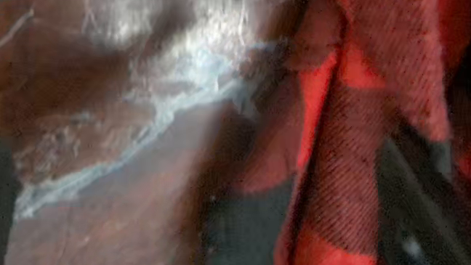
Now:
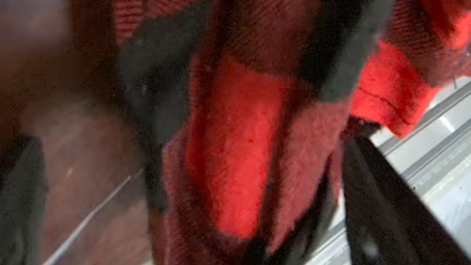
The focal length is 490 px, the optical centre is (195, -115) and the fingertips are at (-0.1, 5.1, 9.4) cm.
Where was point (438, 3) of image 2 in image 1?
out of view
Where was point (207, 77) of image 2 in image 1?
[290, 254]
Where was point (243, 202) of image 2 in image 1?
out of view
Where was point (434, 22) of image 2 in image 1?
out of view
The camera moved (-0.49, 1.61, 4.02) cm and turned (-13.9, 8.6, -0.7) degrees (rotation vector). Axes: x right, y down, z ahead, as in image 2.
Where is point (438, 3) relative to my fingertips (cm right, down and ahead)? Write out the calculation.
Same point in image 1: out of view, so can't triangulate
Estimated depth ≈ 12.3 cm
Right of the camera ≈ 6.1 cm
Down from the camera ≈ 2.8 cm
Offset = (right, down, depth) − fingertips = (6.1, 2.8, 12.3) − (-0.1, 5.1, 9.4) = (6.2, -2.3, 2.9) cm
Between the fingers? no
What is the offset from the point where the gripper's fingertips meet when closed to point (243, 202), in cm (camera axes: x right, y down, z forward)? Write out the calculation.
Same point in image 1: out of view, so can't triangulate
Estimated depth ≈ 10.1 cm
Right of the camera ≈ 1.0 cm
Down from the camera ≈ 6.1 cm
Offset = (right, down, depth) − fingertips = (1.0, 6.1, 10.1) − (-0.1, 5.1, 9.4) = (1.1, 1.0, 0.7) cm
Between the fingers? maybe
